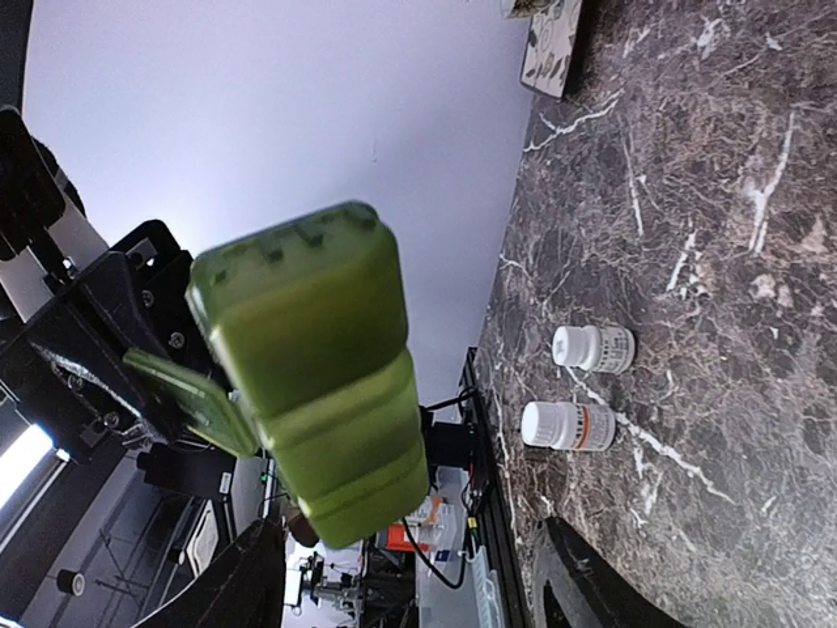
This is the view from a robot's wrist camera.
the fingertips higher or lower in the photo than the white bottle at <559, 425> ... lower
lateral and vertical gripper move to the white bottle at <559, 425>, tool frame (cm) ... right: 9.7 and down: 9.4
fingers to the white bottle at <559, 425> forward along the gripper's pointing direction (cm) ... 15.2
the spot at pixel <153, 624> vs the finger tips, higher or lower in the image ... lower
